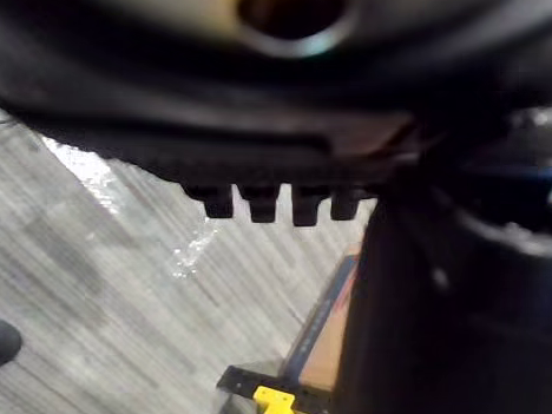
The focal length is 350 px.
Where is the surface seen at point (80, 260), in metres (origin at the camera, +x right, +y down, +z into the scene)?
(-0.347, 0.096, 0.632)

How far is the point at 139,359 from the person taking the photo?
2.210ft

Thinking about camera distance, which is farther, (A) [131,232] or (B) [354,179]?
(A) [131,232]

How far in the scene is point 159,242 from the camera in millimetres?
736

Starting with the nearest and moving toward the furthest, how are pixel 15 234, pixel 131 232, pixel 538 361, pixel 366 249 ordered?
pixel 538 361, pixel 366 249, pixel 15 234, pixel 131 232

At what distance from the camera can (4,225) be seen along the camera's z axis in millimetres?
566

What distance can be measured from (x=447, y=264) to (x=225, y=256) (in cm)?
81.8

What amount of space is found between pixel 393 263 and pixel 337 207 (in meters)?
0.067

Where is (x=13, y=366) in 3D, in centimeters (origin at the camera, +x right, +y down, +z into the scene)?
(-41.0, 25.0, 54.1)

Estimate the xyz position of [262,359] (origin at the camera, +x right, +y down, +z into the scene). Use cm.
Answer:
(-3.5, 39.3, 87.1)

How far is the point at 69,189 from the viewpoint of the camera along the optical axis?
637mm

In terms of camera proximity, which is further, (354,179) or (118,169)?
(118,169)

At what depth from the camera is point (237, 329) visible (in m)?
0.835

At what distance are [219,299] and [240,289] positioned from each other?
0.061 metres

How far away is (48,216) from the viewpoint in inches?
23.99

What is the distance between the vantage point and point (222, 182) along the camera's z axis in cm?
8.3

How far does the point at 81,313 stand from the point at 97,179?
243 mm

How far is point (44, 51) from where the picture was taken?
0.047 m

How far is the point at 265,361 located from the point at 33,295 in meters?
0.539

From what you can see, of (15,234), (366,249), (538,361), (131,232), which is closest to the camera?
(538,361)

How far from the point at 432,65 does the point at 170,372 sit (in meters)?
0.794

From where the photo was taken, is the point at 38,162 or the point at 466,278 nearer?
the point at 466,278

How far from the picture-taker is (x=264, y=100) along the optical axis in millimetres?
49
